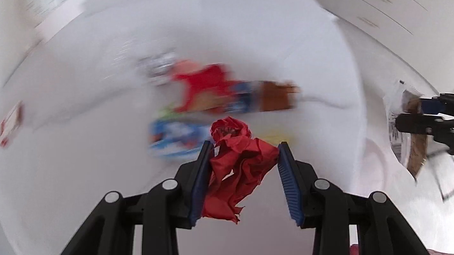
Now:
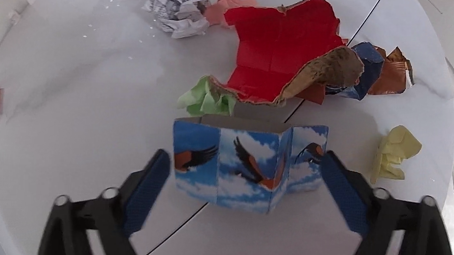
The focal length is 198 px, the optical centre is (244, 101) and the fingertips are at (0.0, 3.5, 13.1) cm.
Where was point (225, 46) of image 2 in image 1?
[182, 89]
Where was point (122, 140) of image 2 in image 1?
[124, 137]
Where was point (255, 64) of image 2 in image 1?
[191, 98]
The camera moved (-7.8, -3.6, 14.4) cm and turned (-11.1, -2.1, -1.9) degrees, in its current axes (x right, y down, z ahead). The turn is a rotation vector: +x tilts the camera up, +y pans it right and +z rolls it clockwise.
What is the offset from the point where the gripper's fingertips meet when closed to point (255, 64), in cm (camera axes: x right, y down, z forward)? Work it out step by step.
In image 1: (191, 98)
Lens distortion: small
Corrected for the turn = (191, 98) rotated by (11.1, 2.1, 1.9) degrees = (198, 58)
Parallax in x = 198 − 255 = -57 px
Pixels from centre = 198 − 244 = -46 px
Depth = (focal length × move right − pixels from centre × move ahead) ÷ parallax = (198 × (-7.8) − (-46) × 14.4) ÷ (-57) = (-1544.4 − (-662.4)) ÷ (-57) = -882 ÷ (-57) = 15.5 cm
Right of the camera = (x − centre x) × depth ÷ focal length = (255 − 244) × 15.5 ÷ 198 = 0.9 cm
Down from the camera = (y − centre y) × depth ÷ focal length = (64 − 101) × 15.5 ÷ 198 = -2.9 cm
Offset = (right, down, depth) − fingertips = (0.9, -2.9, 15.5) − (0.0, 3.5, 13.1) = (0.9, -6.4, 2.4) cm
Would the fingertips close on that exact spot? no
